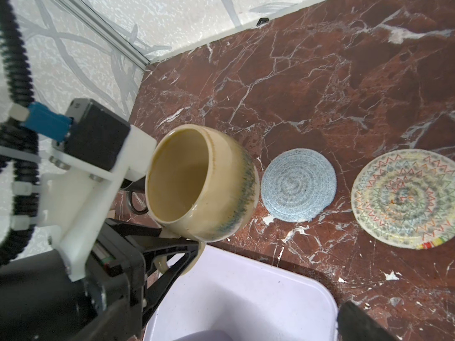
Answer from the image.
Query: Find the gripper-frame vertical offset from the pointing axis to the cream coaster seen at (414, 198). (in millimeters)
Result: 25 millimeters down
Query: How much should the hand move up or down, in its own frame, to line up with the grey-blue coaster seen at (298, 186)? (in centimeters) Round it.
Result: 5 centimeters down
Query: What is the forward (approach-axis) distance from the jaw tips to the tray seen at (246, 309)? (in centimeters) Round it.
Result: 14 centimeters
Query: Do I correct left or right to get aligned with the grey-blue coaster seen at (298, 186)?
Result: right
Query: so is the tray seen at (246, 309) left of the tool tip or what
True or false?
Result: false
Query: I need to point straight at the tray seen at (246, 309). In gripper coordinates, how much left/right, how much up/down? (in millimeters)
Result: 28 millimeters right, then 197 millimeters down
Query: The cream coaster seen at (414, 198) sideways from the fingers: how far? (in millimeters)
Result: 204 millimeters right
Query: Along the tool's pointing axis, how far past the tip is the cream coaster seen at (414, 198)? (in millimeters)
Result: 138 millimeters
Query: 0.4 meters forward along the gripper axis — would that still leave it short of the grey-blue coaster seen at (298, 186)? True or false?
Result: false
